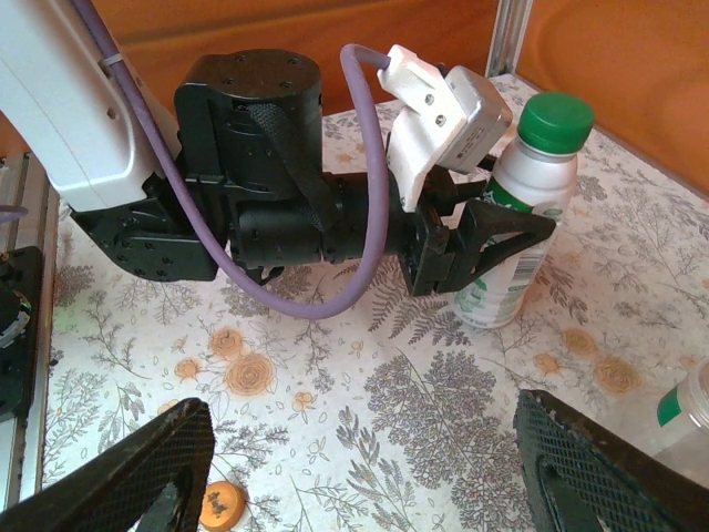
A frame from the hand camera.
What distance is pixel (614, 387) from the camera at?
34.7 cm
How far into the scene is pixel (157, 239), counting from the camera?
24.1 cm
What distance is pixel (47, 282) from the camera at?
43.5 cm
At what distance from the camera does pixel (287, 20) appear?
60.3 cm
